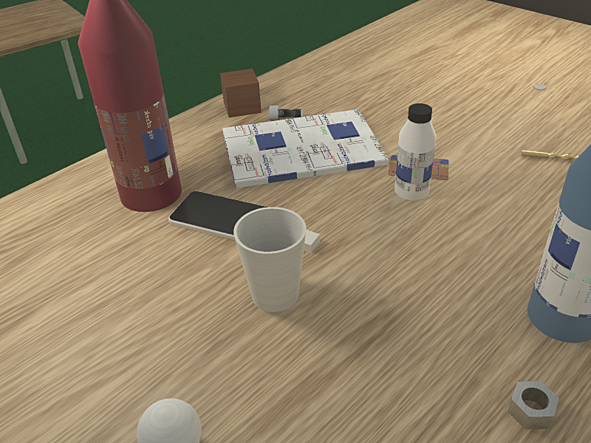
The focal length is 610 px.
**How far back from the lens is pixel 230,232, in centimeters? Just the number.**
79.4

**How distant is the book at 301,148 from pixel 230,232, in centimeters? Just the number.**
21.7

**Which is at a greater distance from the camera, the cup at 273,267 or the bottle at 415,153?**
bottle

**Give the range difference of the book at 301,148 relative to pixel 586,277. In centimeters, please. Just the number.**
35.5

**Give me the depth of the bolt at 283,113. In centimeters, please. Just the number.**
101.9

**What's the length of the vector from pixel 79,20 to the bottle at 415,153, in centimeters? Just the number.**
194.6

